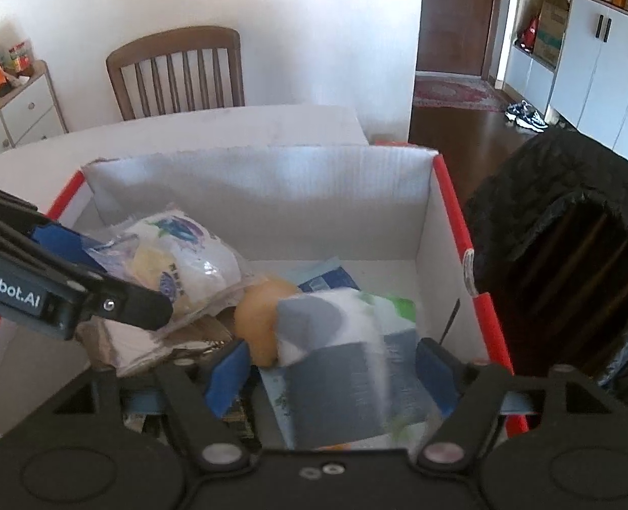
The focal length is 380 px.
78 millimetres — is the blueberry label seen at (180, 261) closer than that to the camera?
No.

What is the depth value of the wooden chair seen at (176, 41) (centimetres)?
95.0 centimetres.

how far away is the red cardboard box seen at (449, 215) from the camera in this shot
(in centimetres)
20.4 centimetres.

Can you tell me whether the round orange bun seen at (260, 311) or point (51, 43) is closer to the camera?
The round orange bun seen at (260, 311).

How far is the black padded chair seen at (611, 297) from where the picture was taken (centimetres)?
40.9 centimetres.

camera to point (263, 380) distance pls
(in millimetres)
211 millimetres.

